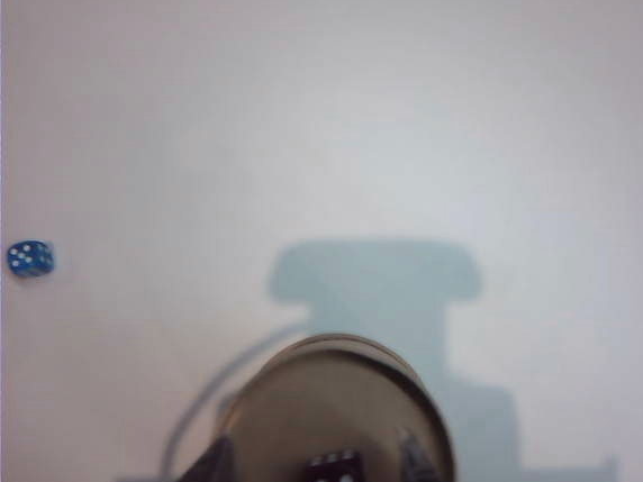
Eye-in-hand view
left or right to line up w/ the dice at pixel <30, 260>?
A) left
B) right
A) left
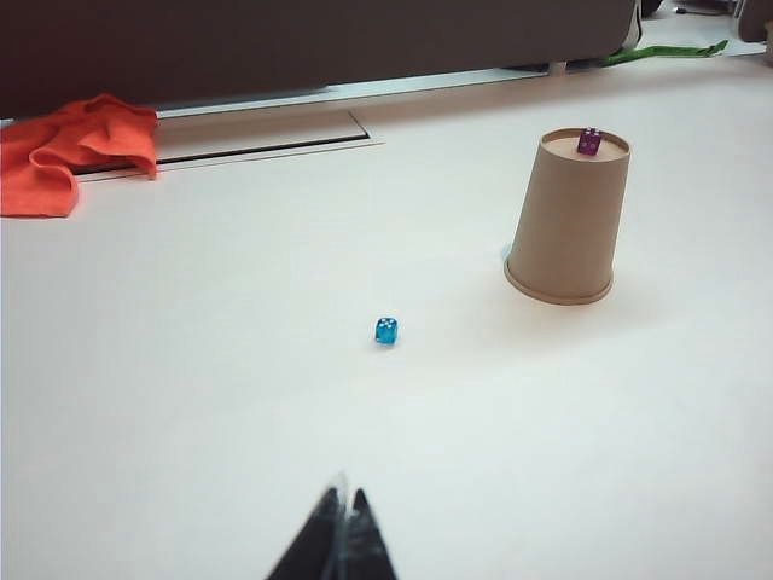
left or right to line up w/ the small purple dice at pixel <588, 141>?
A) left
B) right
B) right
